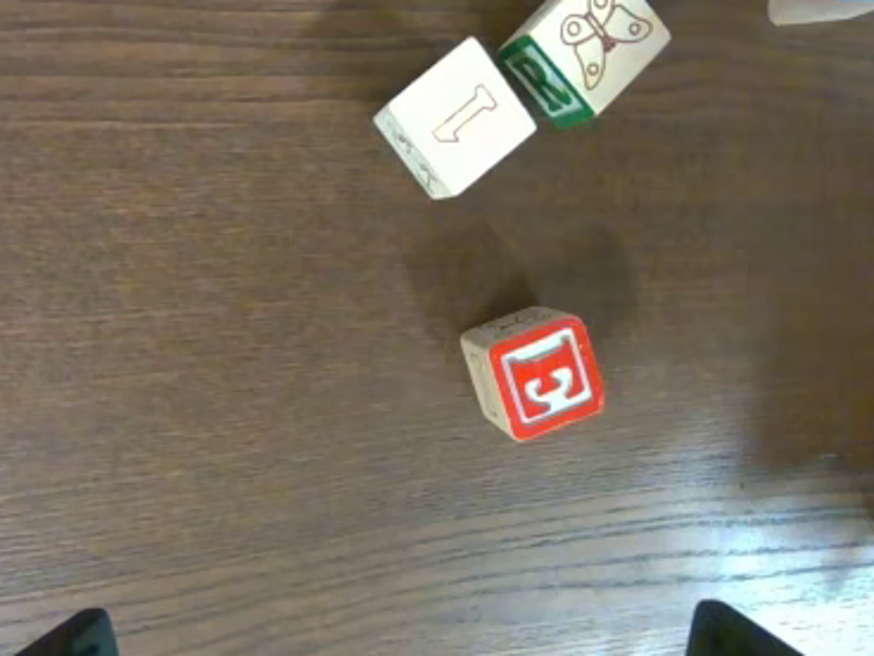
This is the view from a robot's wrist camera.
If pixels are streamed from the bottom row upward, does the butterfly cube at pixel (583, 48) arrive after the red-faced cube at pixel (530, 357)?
yes
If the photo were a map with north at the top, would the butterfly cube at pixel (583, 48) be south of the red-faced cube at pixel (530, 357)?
no
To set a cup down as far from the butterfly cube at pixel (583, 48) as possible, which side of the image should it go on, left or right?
left
